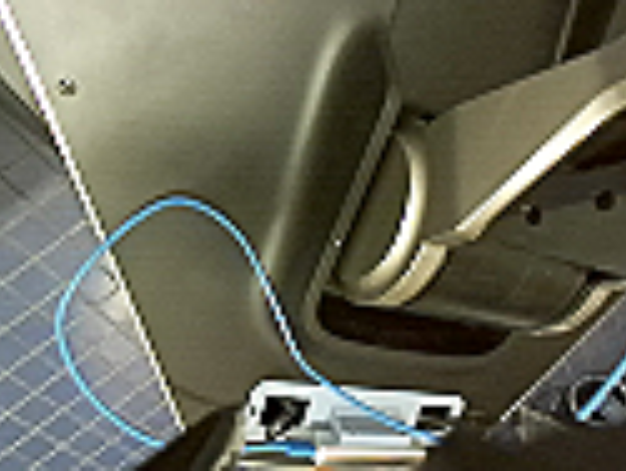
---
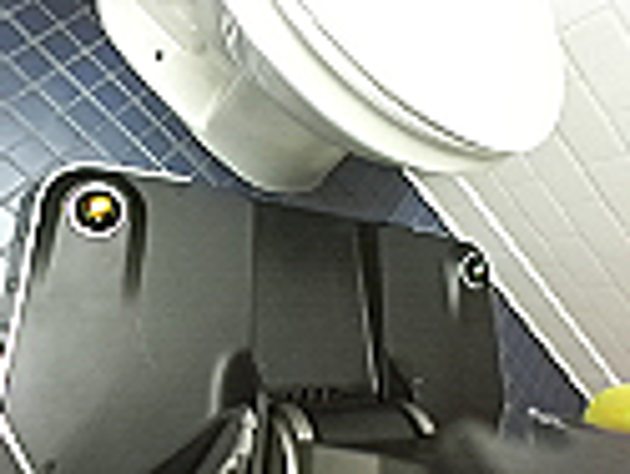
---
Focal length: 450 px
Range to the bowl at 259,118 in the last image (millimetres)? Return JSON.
{"estimate_mm": 800}
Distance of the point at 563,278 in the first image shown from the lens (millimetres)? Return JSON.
{"estimate_mm": 291}
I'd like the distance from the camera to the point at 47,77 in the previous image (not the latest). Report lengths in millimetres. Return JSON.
{"estimate_mm": 245}
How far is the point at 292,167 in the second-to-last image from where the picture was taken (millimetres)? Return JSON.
{"estimate_mm": 303}
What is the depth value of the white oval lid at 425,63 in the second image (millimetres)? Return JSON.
{"estimate_mm": 445}
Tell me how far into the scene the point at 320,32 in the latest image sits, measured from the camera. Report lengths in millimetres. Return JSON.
{"estimate_mm": 411}
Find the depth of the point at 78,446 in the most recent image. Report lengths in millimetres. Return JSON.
{"estimate_mm": 389}
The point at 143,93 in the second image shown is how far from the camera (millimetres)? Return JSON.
{"estimate_mm": 800}
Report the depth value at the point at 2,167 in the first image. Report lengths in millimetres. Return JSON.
{"estimate_mm": 522}
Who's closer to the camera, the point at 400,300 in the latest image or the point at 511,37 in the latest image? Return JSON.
{"estimate": "point at 511,37 in the latest image"}
